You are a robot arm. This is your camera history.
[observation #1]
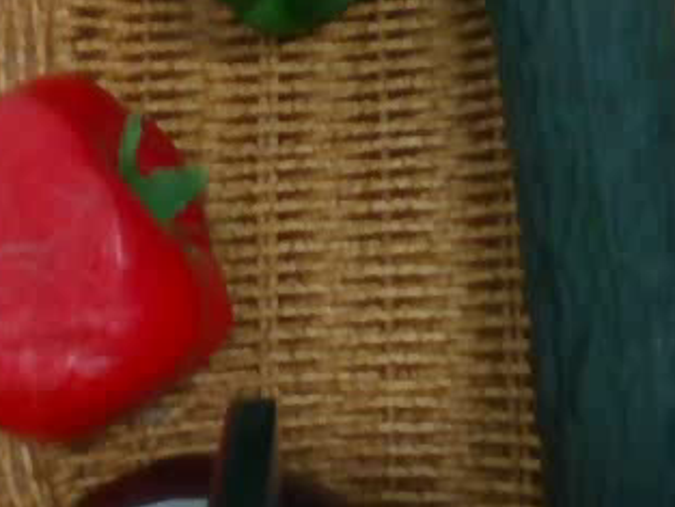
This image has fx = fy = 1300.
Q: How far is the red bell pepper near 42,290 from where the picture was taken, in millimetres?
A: Roughly 258 millimeters
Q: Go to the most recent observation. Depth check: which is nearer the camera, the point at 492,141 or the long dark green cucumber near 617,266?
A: The long dark green cucumber near 617,266
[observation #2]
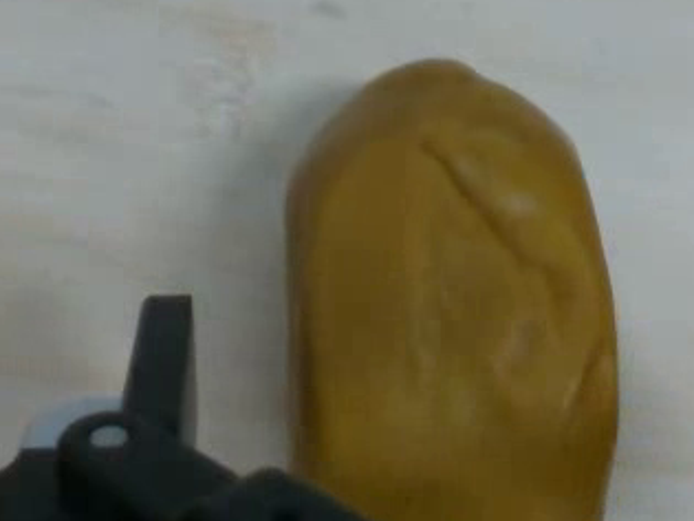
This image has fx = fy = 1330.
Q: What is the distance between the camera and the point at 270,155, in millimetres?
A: Roughly 240 millimeters
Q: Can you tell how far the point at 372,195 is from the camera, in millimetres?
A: Roughly 197 millimeters
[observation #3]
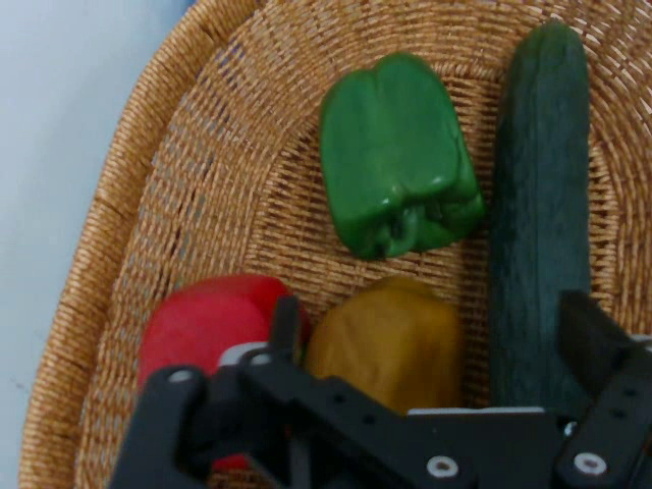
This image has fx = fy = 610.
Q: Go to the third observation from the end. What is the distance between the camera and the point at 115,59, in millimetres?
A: Roughly 335 millimeters
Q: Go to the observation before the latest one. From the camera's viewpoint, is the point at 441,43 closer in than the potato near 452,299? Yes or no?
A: No
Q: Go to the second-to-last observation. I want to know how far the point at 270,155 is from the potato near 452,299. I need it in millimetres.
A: Roughly 61 millimeters
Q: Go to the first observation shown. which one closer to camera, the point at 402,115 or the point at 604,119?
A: The point at 604,119
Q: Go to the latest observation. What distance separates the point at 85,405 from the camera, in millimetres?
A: Roughly 256 millimeters
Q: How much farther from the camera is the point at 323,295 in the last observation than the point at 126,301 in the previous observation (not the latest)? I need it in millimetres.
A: 65 millimeters
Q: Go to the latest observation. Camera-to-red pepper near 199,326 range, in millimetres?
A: Roughly 237 millimeters
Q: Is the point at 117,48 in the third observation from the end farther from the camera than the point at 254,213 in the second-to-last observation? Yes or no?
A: Yes
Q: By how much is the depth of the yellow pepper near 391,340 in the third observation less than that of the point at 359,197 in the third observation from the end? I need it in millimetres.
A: 73 millimeters
